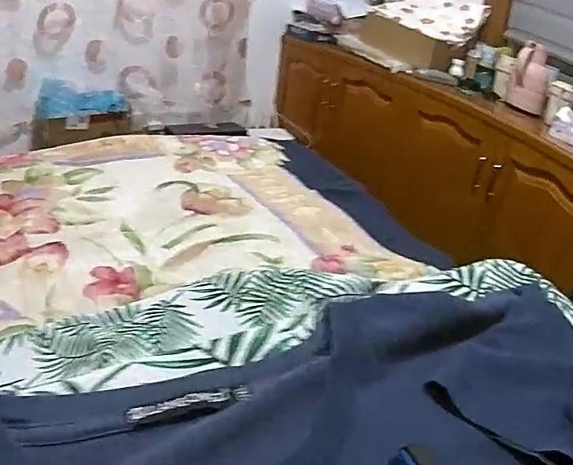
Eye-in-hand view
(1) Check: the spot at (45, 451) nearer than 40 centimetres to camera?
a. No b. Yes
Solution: b
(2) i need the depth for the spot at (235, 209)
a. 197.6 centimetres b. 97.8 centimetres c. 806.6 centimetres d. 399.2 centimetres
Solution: b
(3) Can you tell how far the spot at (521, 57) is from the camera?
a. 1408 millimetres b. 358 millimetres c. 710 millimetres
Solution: a
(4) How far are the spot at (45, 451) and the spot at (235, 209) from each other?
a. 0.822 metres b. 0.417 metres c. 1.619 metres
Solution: a
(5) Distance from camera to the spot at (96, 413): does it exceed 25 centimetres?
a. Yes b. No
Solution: b
